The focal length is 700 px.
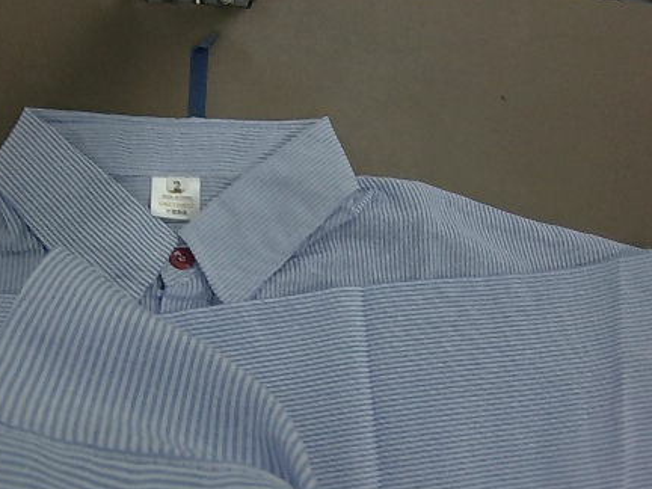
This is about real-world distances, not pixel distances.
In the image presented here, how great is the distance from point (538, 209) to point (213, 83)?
0.199 m

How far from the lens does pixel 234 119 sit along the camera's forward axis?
1.276 feet

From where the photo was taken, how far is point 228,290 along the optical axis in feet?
1.167

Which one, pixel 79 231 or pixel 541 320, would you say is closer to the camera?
pixel 79 231

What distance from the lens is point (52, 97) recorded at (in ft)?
1.220

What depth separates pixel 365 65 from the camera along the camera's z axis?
420mm

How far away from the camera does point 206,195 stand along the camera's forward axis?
37.3 centimetres

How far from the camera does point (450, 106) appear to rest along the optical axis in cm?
42.3

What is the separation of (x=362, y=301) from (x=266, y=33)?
0.169 m

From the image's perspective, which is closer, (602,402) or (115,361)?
(115,361)

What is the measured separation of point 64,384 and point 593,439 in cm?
27.9

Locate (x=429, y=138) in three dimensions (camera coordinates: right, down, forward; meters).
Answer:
(0.060, -0.062, 0.413)

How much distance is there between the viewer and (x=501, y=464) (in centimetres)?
35.9

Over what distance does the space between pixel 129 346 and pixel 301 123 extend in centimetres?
21.8

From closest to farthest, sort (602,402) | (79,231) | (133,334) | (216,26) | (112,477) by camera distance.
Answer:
(112,477) < (133,334) < (79,231) < (602,402) < (216,26)

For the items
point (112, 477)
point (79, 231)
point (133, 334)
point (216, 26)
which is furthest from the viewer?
point (216, 26)

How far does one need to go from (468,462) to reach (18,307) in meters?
0.237

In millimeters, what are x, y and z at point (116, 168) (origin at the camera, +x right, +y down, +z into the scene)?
(-111, -41, 365)

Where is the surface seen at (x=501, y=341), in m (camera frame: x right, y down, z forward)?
(0.092, 0.051, 0.380)

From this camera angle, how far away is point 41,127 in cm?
36.0

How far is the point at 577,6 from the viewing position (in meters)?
0.469

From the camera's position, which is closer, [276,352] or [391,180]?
[276,352]

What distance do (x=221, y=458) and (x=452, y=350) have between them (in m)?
0.202
